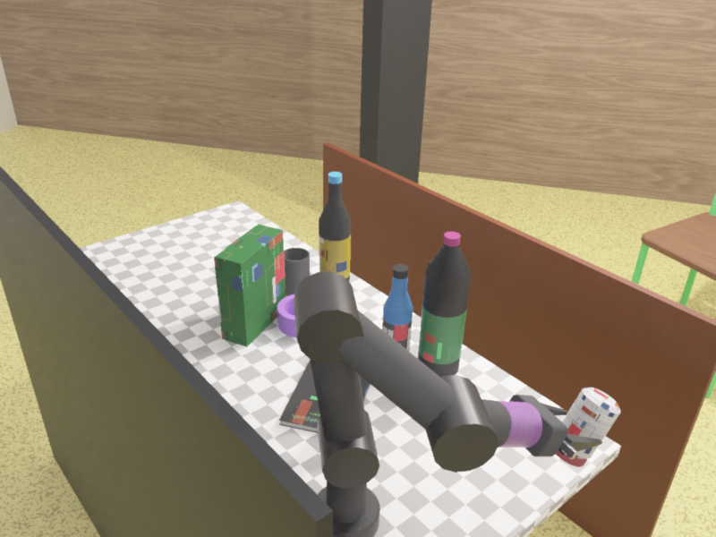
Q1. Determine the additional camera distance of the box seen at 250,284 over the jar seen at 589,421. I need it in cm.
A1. about 39.5 cm

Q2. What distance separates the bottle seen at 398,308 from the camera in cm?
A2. about 129.7 cm

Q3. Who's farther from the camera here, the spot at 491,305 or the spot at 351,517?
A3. the spot at 491,305

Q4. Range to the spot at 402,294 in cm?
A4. about 129.1 cm

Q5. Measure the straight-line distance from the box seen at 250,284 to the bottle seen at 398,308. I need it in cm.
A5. about 31.7 cm

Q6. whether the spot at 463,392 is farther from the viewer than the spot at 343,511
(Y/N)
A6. N

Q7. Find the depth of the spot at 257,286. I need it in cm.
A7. about 140.2 cm

